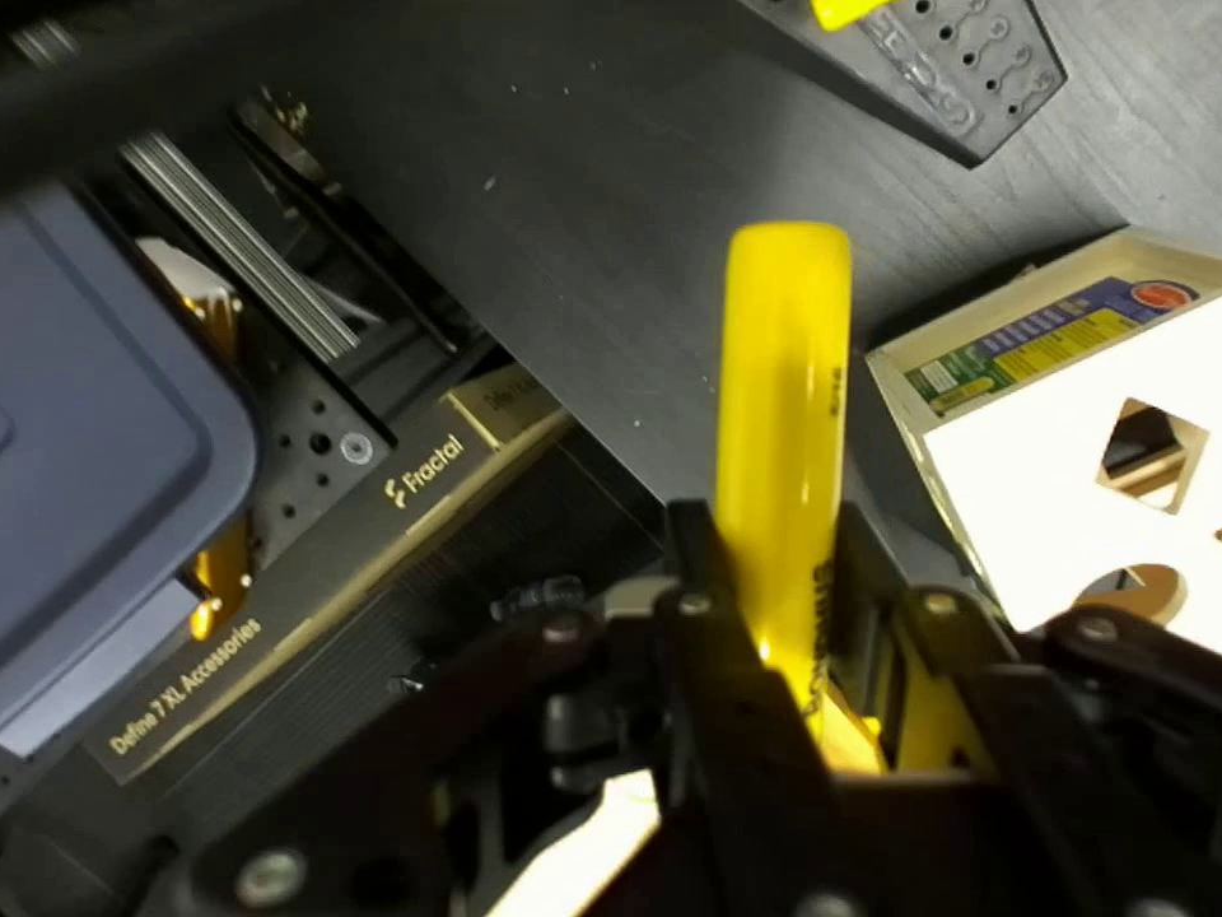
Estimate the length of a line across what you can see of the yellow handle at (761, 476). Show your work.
True size ≈ 1.9 cm
Opposite edges: (716, 474), (840, 481)
Size in the image = √((840 − 716)² + (481 − 474)²) = 124 px
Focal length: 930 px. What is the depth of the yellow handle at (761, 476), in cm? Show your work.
Depth = focal length × true size / size in the image = 930 × 1.9 / 124 = 14.2 cm
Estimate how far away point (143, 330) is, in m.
0.370
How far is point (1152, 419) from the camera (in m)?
0.358
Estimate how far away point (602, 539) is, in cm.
128.4
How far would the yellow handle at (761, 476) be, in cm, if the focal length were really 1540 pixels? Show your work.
Depth = focal length × true size / size in the image = 1540 × 1.9 / 124 = 23.6 cm
